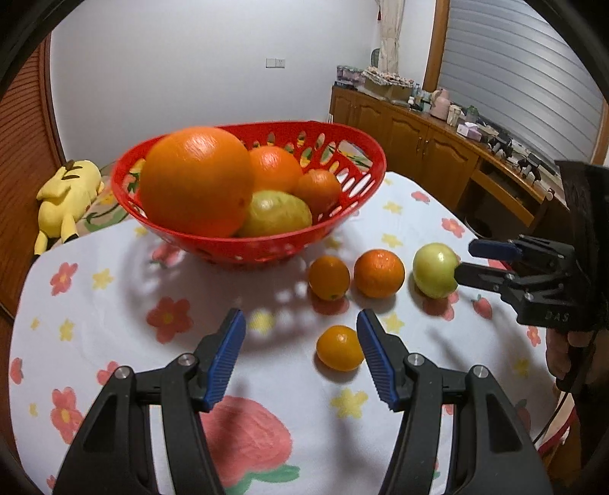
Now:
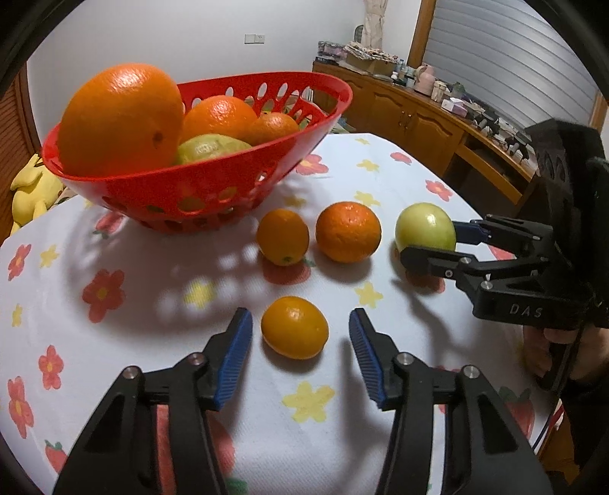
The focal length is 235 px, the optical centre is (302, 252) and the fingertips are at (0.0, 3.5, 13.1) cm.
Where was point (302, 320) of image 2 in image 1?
[348, 342]
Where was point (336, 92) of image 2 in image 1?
[371, 152]
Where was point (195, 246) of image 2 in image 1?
[254, 282]
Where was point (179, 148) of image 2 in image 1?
[247, 204]
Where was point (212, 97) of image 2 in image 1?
[260, 147]
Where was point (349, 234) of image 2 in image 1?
[381, 278]
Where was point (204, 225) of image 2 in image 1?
[263, 265]
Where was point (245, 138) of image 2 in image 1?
[296, 192]
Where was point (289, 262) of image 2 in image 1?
[335, 298]
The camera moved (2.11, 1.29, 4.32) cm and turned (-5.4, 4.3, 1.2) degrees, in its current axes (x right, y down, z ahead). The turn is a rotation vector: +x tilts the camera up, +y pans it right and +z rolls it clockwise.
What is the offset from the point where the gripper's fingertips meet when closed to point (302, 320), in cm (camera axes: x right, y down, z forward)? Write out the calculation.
Same point in image 1: (348, 342)
Lens distortion: too large to triangulate
Depth ≈ 11.0 cm
Right of the camera = (x − centre x) × depth / focal length = (302 − 302) × 11.0 / 235 = 0.0 cm
Down from the camera = (y − centre y) × depth / focal length = (320 − 252) × 11.0 / 235 = 3.2 cm
From the fingertips = (right, down, depth) − fingertips = (0.0, 3.2, 11.0) − (0.0, 3.5, 13.1) = (0.0, -0.3, -2.1) cm
Between the fingers? yes
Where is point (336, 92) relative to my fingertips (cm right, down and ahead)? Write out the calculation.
Same point in image 1: (371, 152)
Lens distortion: too large to triangulate
Depth ≈ 15.7 cm
Right of the camera ≈ 2.8 cm
Down from the camera ≈ -13.0 cm
From the fingertips = (right, down, depth) − fingertips = (2.8, -13.0, 15.7) − (0.0, 3.5, 13.1) = (2.8, -16.5, 2.6) cm
Between the fingers? no
